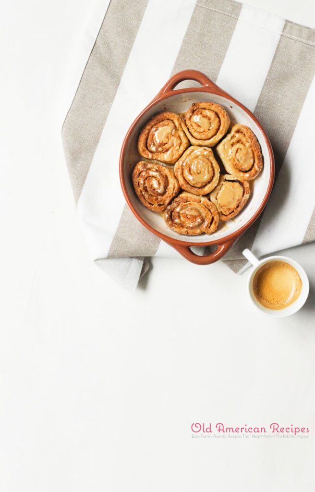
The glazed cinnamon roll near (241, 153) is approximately 5.3 cm in width.
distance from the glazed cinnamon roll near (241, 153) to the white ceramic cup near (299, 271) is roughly 18.1 cm
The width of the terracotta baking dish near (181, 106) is 20.0 cm.
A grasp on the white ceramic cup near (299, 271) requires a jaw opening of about 8.1 cm.
